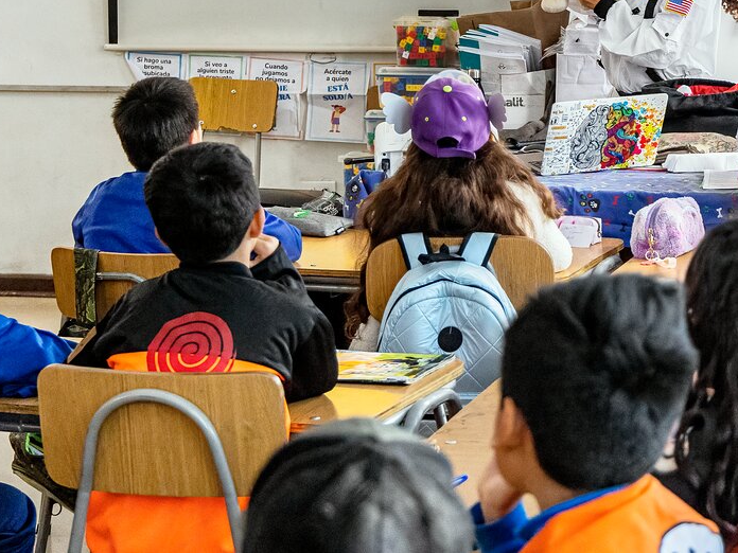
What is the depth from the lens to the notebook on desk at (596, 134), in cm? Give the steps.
Opposite edges: (545, 139), (662, 129)
Actual size parallel to the image plane ≈ 30.7 cm
Apparent size = sqrt((662 - 545)^2 + (139 - 129)^2) = 117 px
Focal length ≈ 1330 px
Distance = focal length * actual size / apparent size = 1330 * 30.7 / 117 = 349.0 cm
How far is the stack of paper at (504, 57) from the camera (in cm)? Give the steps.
Opposite edges: (458, 58), (541, 58)
Actual size parallel to the image plane ≈ 26.6 cm
Apparent size = 541 - 458 = 83 px
Distance = focal length * actual size / apparent size = 1330 * 26.6 / 83 = 426.2 cm
